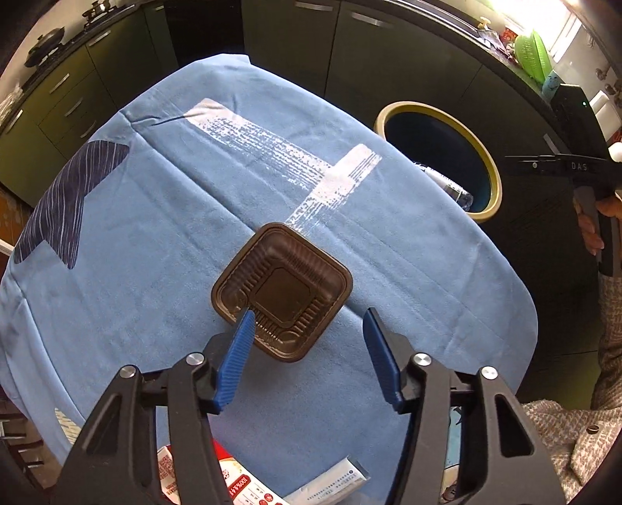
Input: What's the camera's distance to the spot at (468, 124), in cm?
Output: Looks like 47.5 centimeters.
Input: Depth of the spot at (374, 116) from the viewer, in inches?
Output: Roughly 26.5 inches.
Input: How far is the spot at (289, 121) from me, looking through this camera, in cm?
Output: Looks like 21.4 centimeters.
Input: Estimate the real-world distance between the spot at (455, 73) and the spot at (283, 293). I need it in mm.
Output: My estimate is 647 millimeters.
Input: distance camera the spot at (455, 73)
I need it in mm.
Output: Estimated at 377 millimeters.
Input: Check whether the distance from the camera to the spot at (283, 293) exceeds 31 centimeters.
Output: nope
